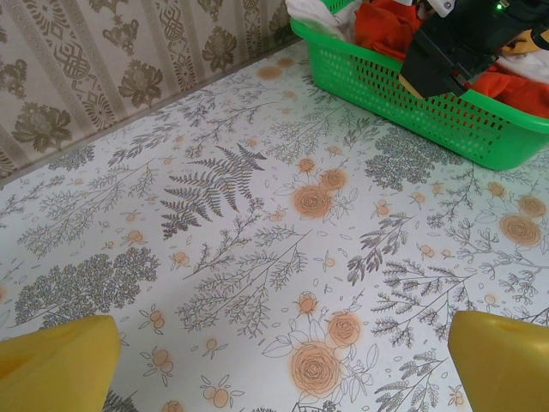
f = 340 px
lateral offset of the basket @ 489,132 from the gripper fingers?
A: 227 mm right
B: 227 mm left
A: 227 mm right

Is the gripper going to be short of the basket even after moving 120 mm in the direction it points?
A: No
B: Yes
B: Yes

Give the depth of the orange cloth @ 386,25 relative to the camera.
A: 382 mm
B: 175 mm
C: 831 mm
A: 382 mm

